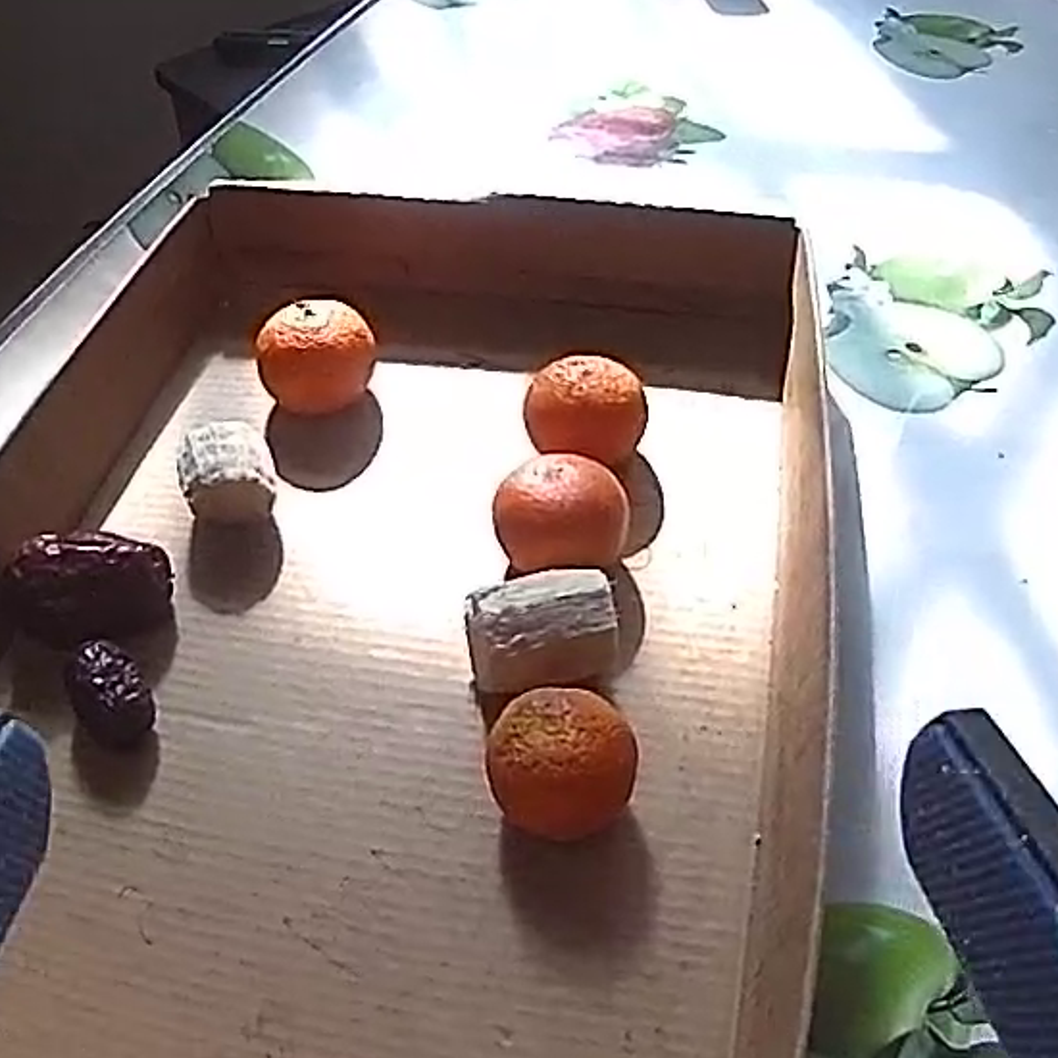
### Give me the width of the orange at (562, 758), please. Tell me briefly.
Looks like 3.1 centimetres.

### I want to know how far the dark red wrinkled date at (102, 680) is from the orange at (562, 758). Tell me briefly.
Close to 10.9 centimetres.

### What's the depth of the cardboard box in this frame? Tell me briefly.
Close to 21.2 centimetres.

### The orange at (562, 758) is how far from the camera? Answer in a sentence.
Its depth is about 22.5 centimetres.

